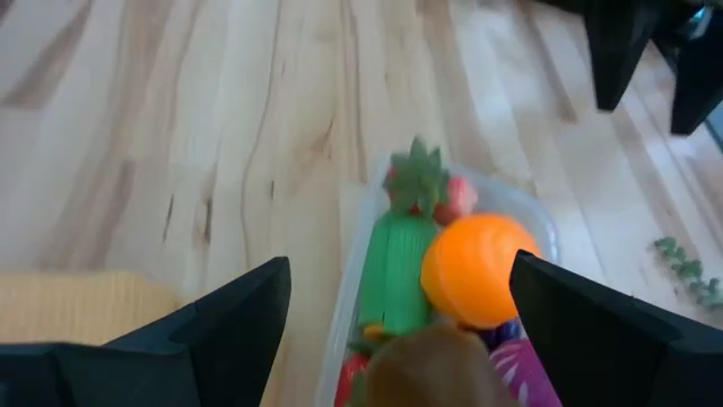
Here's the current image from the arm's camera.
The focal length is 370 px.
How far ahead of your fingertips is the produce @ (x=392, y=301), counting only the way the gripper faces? Around 5.0 centimetres.
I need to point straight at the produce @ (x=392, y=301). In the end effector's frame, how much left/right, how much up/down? 0.2 centimetres to the right, then 4.4 centimetres down.
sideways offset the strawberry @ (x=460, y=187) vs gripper 4.4 centimetres to the right.
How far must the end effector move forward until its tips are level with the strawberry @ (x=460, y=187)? Around 10.6 centimetres.
